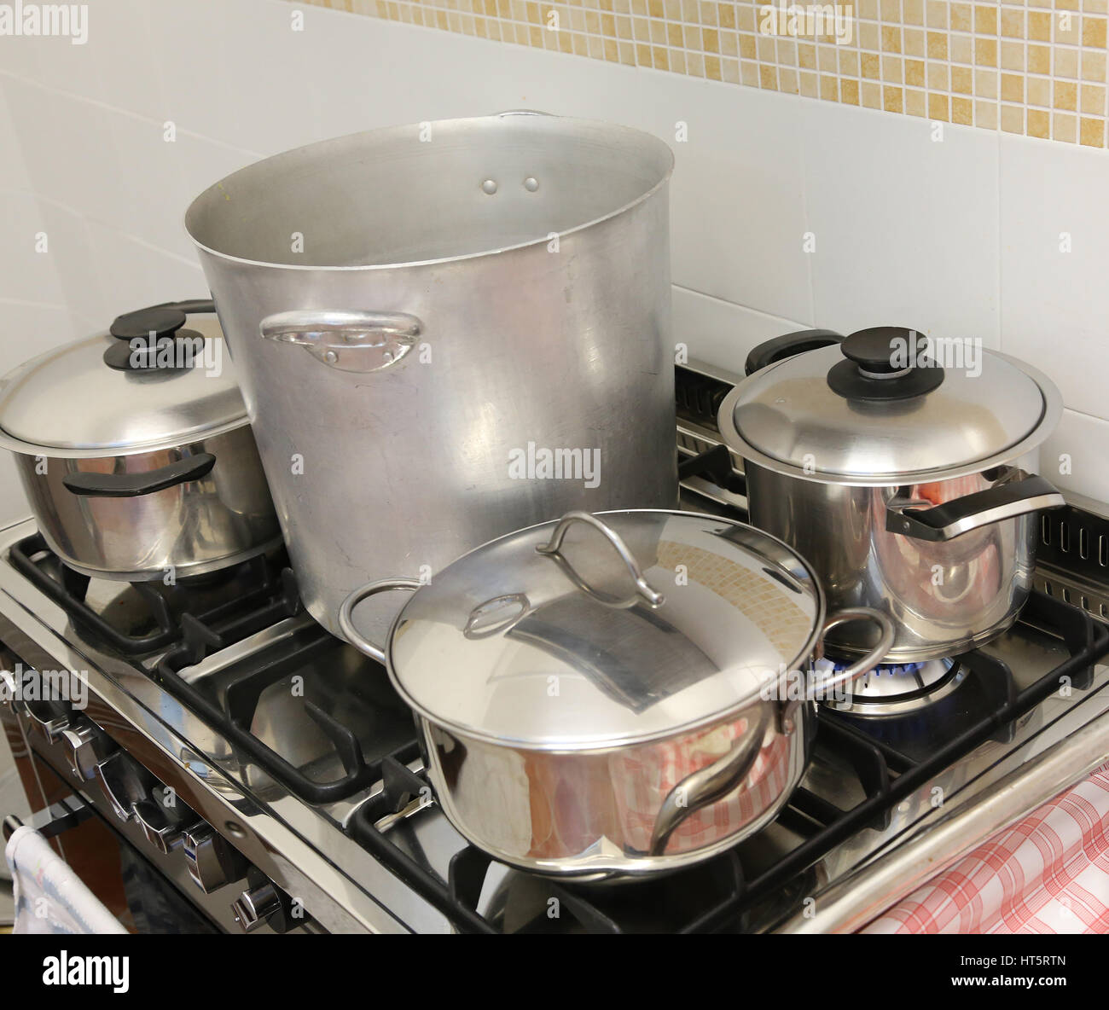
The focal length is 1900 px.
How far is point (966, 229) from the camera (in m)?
1.293
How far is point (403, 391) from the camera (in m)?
1.169
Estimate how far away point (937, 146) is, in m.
1.283
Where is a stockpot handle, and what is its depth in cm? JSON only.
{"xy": [971, 509], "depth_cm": 111.4}
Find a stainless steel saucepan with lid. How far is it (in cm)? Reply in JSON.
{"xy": [614, 687], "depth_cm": 104.1}
